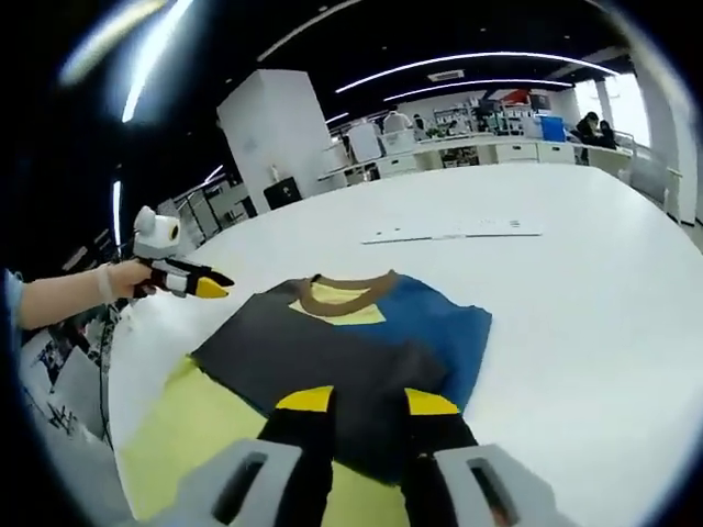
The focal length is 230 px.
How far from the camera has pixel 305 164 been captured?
8.279ft

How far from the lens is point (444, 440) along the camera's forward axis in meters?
0.07

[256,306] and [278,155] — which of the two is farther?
[278,155]

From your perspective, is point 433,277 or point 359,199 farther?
point 359,199

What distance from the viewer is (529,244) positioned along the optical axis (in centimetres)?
24.5

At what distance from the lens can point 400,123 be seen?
3.50 m

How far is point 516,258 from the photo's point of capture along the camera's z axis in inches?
9.12

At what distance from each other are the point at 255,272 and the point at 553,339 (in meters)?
0.51

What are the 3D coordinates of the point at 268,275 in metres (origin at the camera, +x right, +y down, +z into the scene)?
(-0.186, -0.013, 0.419)

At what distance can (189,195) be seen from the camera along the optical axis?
412.9 centimetres

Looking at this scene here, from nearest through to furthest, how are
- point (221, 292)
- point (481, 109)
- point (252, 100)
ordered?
1. point (221, 292)
2. point (252, 100)
3. point (481, 109)

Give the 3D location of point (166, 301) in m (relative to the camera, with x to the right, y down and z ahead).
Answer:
(-0.680, 0.066, 0.574)

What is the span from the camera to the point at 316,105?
2.57m

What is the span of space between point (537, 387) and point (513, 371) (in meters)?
0.02

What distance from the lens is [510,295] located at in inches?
7.51

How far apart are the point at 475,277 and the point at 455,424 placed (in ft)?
0.62

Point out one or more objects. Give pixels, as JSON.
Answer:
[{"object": "pale yellow template", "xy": [187, 439]}]

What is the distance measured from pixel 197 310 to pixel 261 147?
2.76 m
